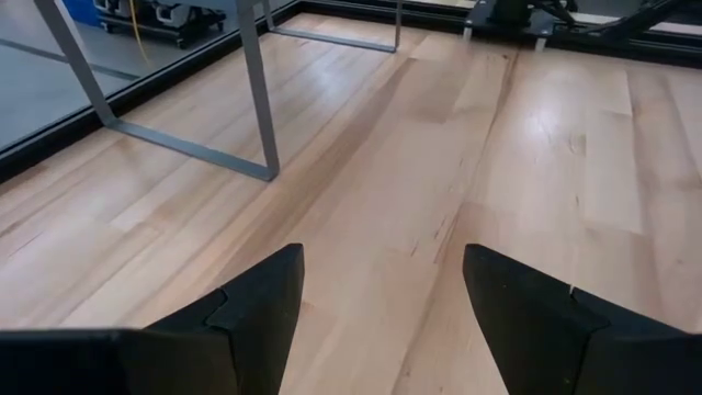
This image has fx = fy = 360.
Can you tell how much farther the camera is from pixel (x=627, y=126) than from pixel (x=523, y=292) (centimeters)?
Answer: roughly 30 cm
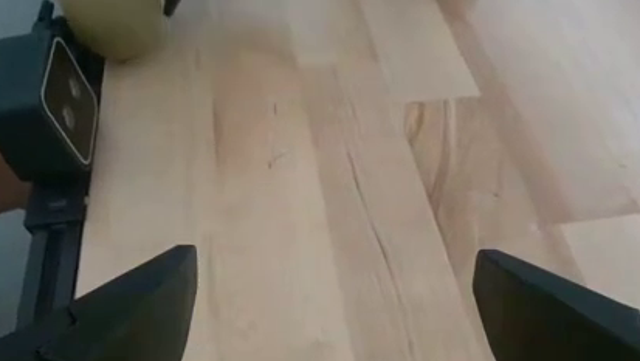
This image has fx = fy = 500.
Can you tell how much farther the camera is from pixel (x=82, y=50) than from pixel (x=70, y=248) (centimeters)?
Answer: roughly 7 cm
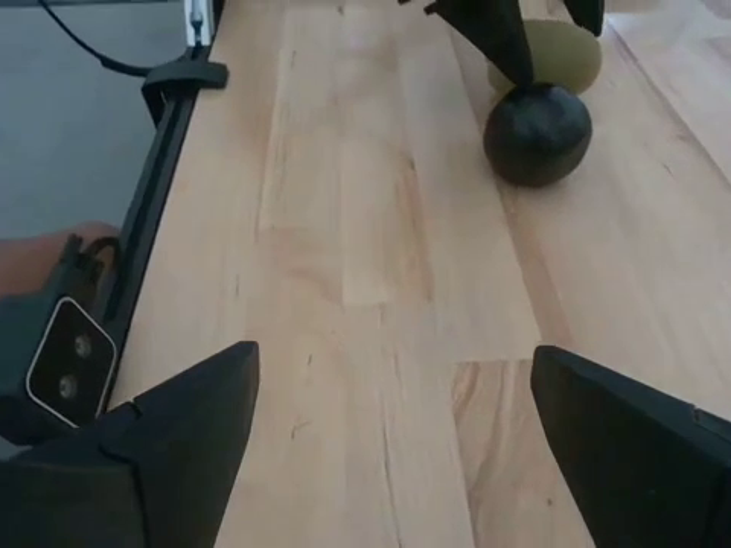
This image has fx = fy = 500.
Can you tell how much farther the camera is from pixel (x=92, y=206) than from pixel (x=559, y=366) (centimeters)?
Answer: roughly 135 cm
